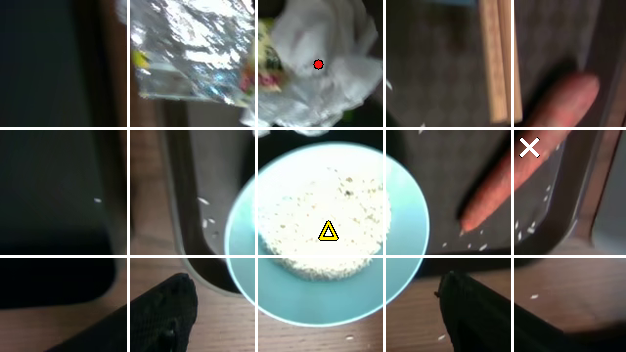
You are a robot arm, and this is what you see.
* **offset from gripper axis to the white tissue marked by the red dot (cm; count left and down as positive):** -0.2, -5.2
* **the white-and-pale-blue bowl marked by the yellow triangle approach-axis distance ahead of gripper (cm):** 10.6
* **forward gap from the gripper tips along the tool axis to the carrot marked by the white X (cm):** 12.9
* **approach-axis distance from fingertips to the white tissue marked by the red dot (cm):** 10.4
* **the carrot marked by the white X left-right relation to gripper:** right
